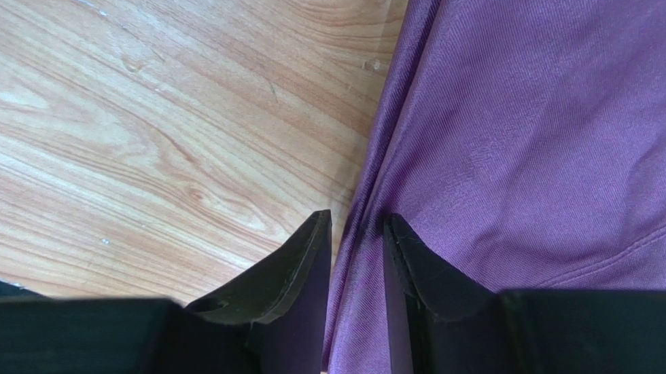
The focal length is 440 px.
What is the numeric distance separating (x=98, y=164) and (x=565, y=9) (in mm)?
158

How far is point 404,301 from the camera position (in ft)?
0.260

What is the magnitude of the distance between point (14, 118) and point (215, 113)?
0.208ft

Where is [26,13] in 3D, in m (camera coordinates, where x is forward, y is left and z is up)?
(0.127, 0.087, 0.050)

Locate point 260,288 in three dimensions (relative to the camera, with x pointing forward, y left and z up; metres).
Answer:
(0.086, 0.014, -0.020)

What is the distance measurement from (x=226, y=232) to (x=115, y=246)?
4.2 centimetres

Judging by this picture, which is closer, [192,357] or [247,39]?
[192,357]

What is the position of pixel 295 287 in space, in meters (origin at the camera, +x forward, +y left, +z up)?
(0.086, 0.007, -0.019)

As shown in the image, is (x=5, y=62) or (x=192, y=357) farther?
(x=5, y=62)

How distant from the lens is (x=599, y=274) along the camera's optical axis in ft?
0.580

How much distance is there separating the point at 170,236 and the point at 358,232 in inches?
2.76

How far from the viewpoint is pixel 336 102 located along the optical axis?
0.463 ft

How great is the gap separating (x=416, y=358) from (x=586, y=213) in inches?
5.15

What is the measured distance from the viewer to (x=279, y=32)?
0.130 metres

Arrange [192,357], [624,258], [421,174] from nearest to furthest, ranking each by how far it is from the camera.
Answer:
1. [192,357]
2. [421,174]
3. [624,258]

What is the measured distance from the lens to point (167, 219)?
0.163 metres

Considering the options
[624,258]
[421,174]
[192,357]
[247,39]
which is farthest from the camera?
[624,258]

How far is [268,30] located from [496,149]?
0.085 m

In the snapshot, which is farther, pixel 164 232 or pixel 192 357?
pixel 164 232

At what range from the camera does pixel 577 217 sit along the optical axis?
16.3 cm

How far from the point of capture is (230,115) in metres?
0.143

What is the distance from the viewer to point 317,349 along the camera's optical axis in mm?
112

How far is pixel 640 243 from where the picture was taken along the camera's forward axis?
6.67 inches
